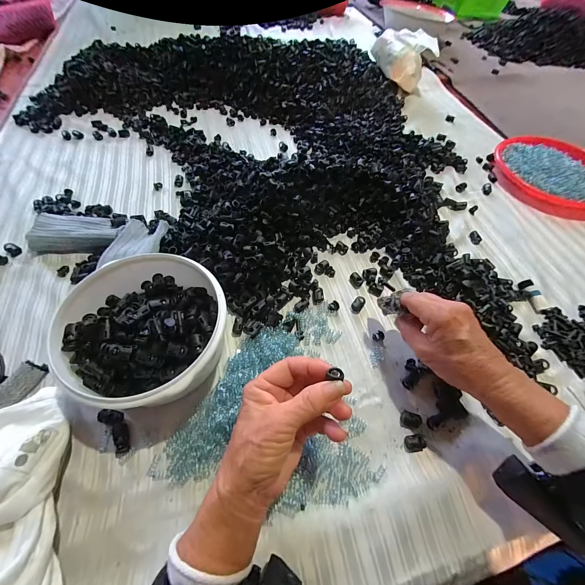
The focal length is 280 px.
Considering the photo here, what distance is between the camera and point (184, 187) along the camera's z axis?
48.6 cm

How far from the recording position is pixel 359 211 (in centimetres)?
45.2

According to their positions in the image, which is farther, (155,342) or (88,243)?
(88,243)

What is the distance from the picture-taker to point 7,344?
13.17 inches

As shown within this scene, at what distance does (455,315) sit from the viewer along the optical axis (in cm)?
26.2

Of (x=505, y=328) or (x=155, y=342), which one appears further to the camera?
(x=505, y=328)

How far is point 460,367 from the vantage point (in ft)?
0.826

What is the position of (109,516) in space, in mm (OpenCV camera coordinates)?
(-167, 203, 251)

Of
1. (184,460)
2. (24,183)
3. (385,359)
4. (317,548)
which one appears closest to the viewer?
(317,548)

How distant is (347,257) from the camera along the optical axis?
42.4cm

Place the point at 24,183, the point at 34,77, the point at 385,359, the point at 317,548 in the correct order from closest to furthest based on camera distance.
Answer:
the point at 317,548, the point at 385,359, the point at 24,183, the point at 34,77

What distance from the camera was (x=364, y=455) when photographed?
0.285m

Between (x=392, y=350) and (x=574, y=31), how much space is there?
1.164 metres

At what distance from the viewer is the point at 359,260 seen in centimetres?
42.3

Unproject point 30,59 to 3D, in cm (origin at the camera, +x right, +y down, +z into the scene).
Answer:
(-70.6, -62.7, 74.5)

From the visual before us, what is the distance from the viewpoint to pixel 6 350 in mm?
332

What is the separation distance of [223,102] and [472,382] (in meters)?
0.718

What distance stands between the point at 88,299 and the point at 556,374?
546 mm

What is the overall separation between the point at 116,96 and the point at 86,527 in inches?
30.43

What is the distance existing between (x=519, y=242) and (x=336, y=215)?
300mm

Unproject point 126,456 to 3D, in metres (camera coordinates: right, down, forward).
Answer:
(-0.166, 0.164, 0.276)

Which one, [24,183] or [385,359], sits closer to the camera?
[385,359]

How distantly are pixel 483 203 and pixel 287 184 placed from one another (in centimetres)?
36.1
